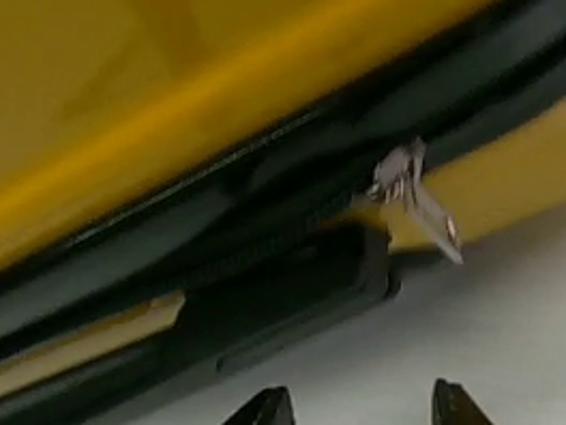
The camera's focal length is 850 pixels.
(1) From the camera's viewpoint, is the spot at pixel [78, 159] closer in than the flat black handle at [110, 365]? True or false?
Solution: true
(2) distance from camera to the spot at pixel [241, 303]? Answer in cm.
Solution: 18.6
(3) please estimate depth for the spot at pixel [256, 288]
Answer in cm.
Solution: 18.4
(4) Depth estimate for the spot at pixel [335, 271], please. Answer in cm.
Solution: 17.5
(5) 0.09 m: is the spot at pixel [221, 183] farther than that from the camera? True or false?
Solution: true
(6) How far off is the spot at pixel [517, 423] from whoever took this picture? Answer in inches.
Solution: 9.4
